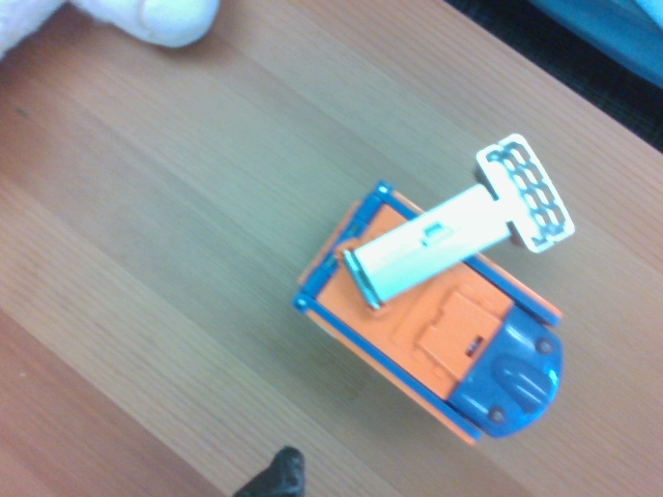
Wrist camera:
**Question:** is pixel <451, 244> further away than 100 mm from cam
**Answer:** Yep

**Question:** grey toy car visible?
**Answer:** Nope

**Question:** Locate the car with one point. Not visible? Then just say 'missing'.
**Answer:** <435, 310>

